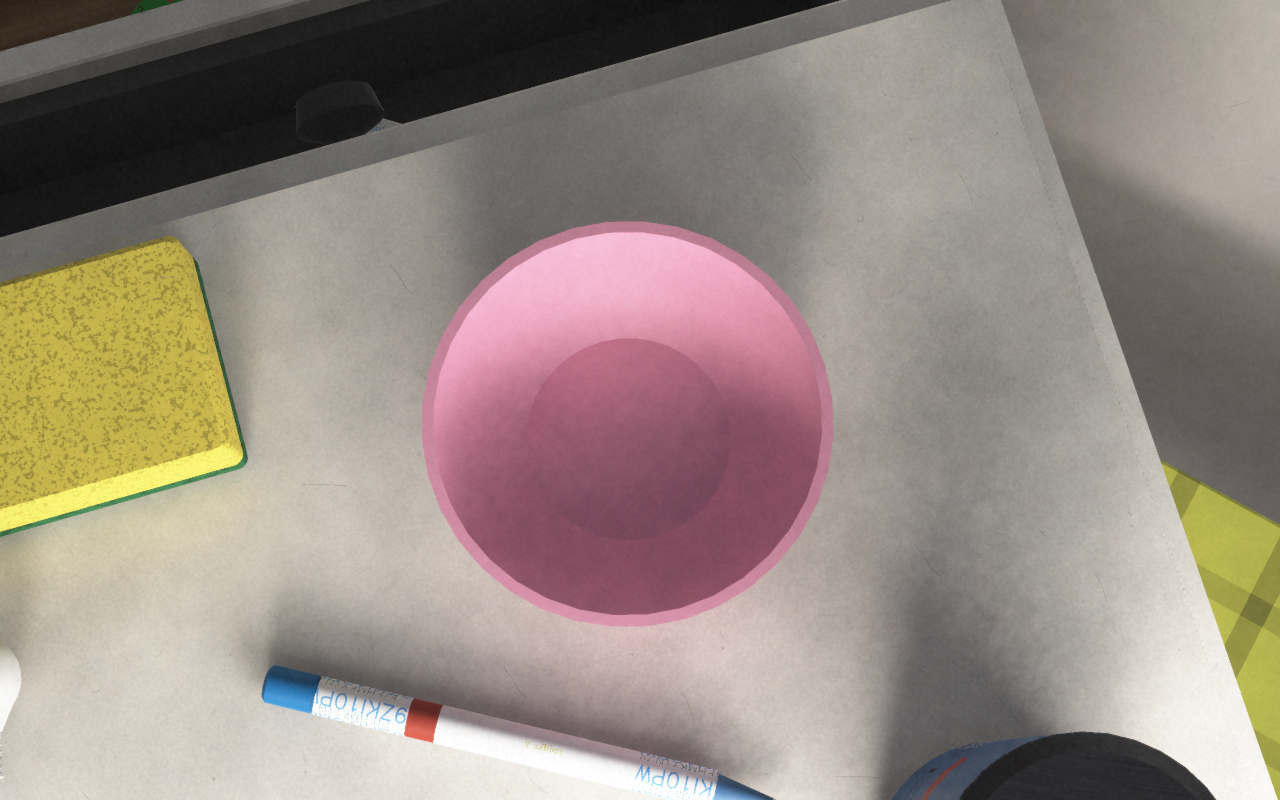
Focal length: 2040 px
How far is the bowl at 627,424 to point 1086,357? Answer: 12.9 cm.
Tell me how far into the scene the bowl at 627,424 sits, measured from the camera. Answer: 55.9 cm.
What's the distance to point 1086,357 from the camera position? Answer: 56.6 cm.
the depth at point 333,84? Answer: 61.8 cm.
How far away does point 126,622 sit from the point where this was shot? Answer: 55.3 cm.
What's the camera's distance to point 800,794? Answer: 54.4 cm.
